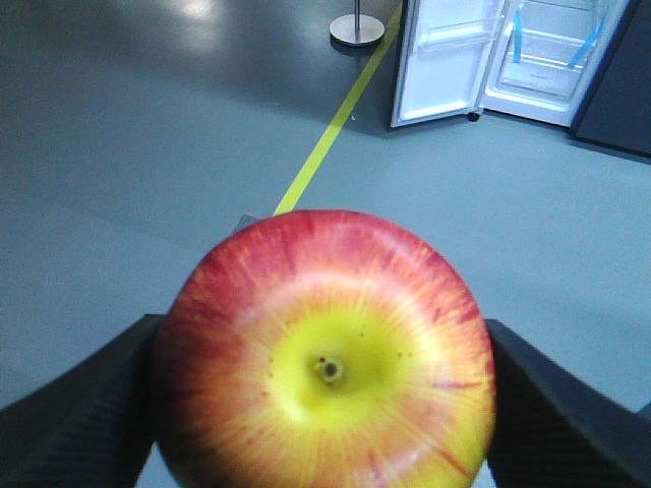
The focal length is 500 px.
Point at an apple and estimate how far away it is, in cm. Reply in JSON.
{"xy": [326, 346], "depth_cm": 9.8}
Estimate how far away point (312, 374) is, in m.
0.10
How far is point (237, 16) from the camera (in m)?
2.64
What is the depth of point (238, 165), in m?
1.90
